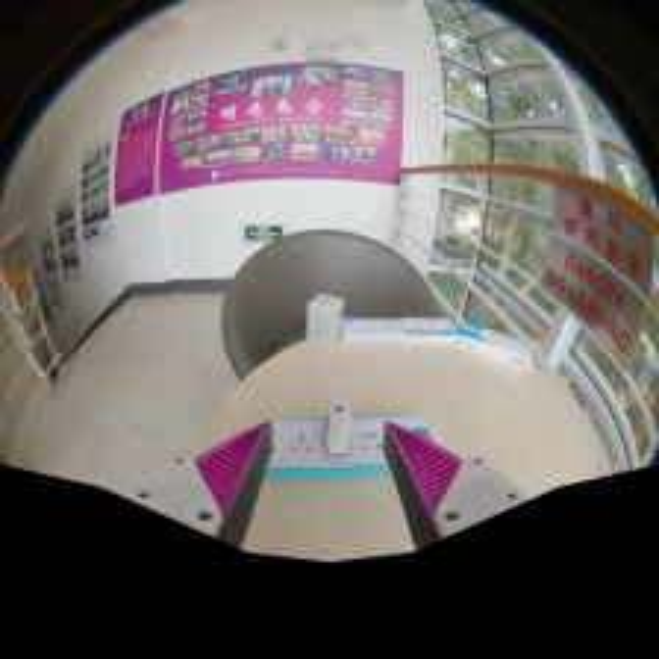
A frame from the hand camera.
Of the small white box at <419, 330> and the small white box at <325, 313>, the small white box at <325, 313> is taller.
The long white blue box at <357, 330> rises 21mm from the work surface.
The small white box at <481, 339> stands 24mm high.
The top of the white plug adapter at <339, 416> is 76mm above the work surface.
